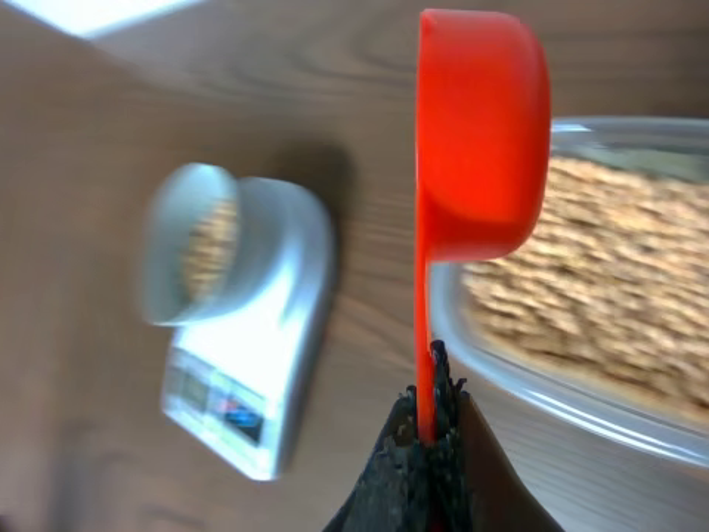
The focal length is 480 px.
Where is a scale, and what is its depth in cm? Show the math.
Pixel: (242, 352)
Edges: (218, 452), (284, 182)
Size in pixels = √((284 - 218)² + (452 - 182)²) = 278 px
Physical size ≈ 22.0 cm
Depth = focal length × physical size / size in pixels = 480 × 22.0 / 278 = 38.0 cm
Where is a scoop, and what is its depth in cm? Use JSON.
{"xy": [482, 102], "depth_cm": 9.9}
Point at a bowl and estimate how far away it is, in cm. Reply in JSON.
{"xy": [696, 149], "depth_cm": 18.1}
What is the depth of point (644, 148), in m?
0.192
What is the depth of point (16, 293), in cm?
77.7
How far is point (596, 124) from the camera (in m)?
0.199
